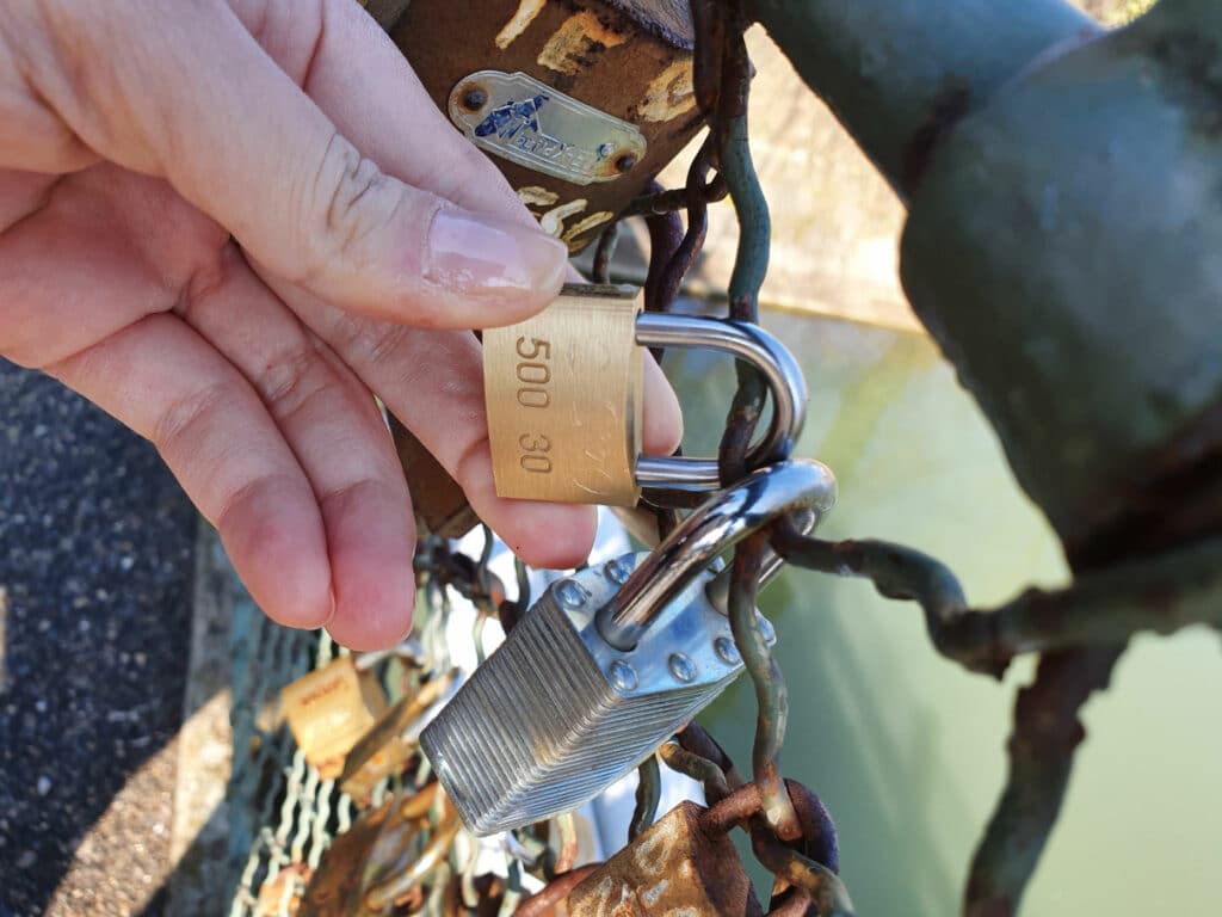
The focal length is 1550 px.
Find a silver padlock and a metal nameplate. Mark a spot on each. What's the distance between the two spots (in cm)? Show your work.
Silver padlock: pixel (608, 665), depth ≈ 20.5 cm
Metal nameplate: pixel (543, 129), depth ≈ 25.6 cm
Difference across the image ≈ 8.3 cm
Depth difference = 25.6 - 20.5 = 5.1 cm
Straight-line distance = √(difference across the image² + depth difference²) = √(8.3² + 5.1²) = 9.7 cm
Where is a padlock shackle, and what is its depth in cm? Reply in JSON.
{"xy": [711, 542], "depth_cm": 19.1}
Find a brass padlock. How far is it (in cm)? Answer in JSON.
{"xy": [602, 397], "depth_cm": 21.0}
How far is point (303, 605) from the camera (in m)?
0.232
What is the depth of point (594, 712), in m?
0.205
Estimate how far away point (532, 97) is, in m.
0.252
